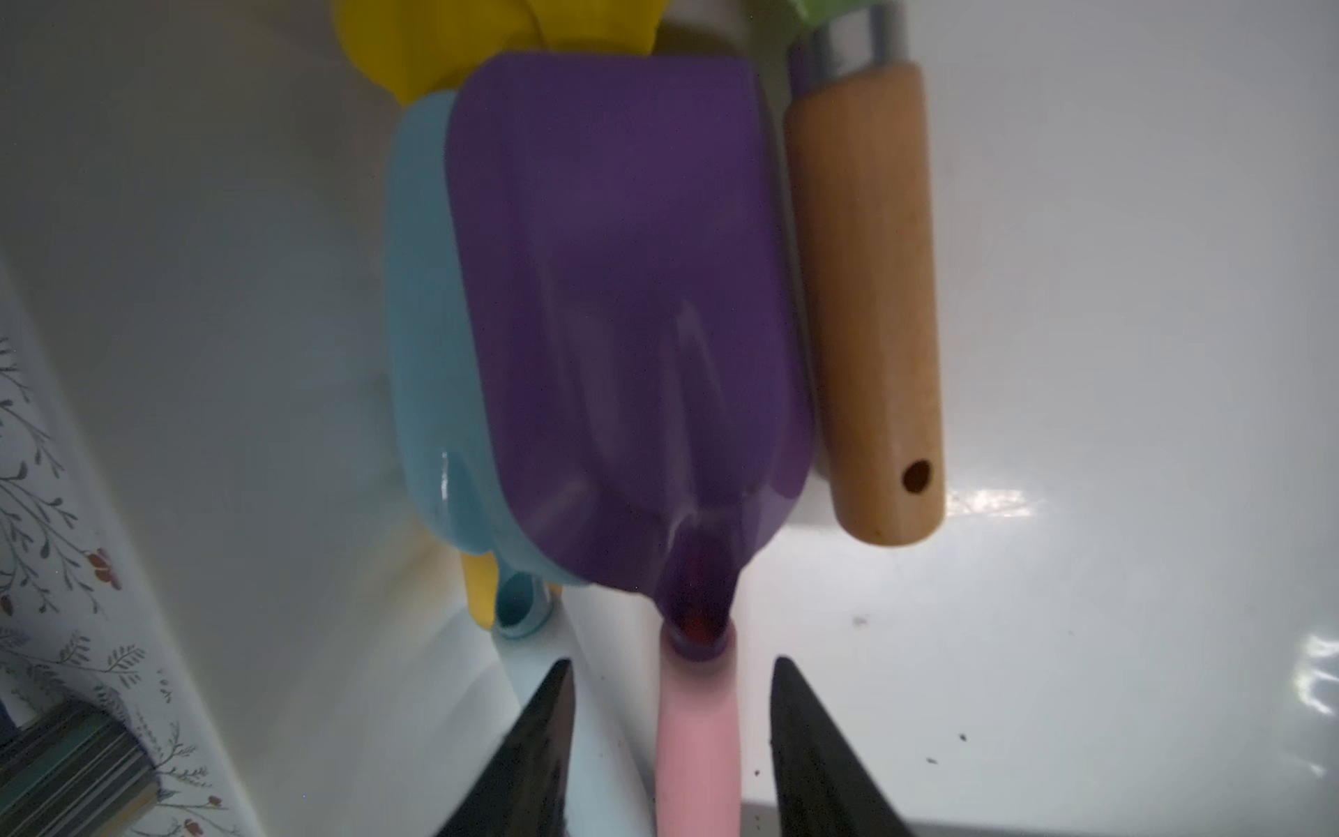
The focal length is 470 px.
In real life, the wooden handle is about 0.074 metres long.
Along the camera's viewing axis, the wooden handle is 0.076 metres out.
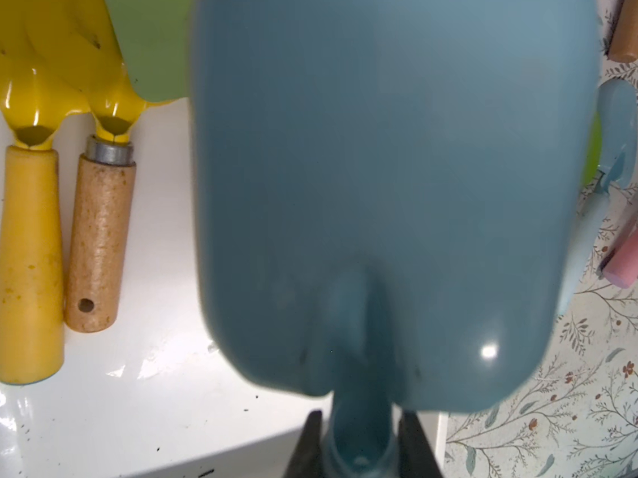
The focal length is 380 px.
Along the camera's viewing axis, the wooden handle is 0.165 metres out.
